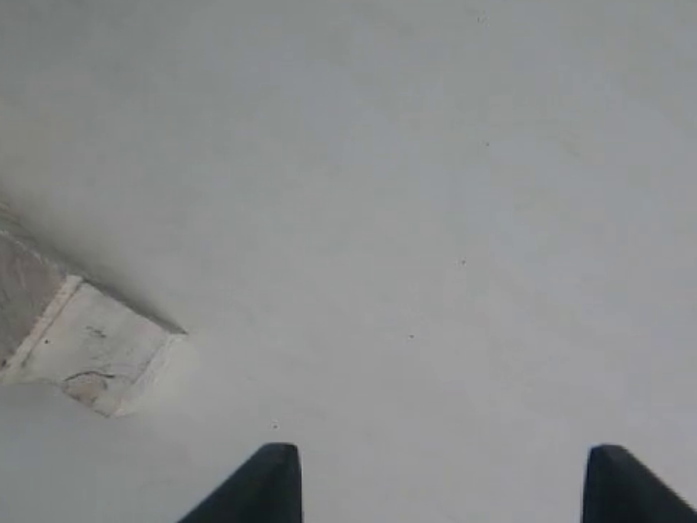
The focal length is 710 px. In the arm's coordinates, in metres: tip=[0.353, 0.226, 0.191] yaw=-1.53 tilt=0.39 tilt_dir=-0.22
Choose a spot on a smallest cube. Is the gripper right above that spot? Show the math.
Smallest cube: pixel (104, 350)
Going straight down, the gripper lands at: (382, 376)
Gap right in the image ≈ -0.109 m
Gap up in the image ≈ 0.012 m
Image right, in the arm's axes = (cos(yaw), sin(yaw)) = (cos(-1.53), sin(-1.53)) = (0.041, -0.999)
Image up, in the arm's axes = (-sin(yaw), cos(yaw)) = (0.999, 0.041)
Move = gap right × image right + gap up × image up = -0.109 × (0.041, -0.999) + 0.012 × (0.999, 0.041) = (0.008, 0.109) m
Target = tip + move = (0.353, 0.226) + (0.008, 0.109) = (0.361, 0.335) m
Distance to move = √(0.008² + 0.109²) = 0.109 m
Lined up (within 0.02 m)? 0.109 ≥ 0.02, so no
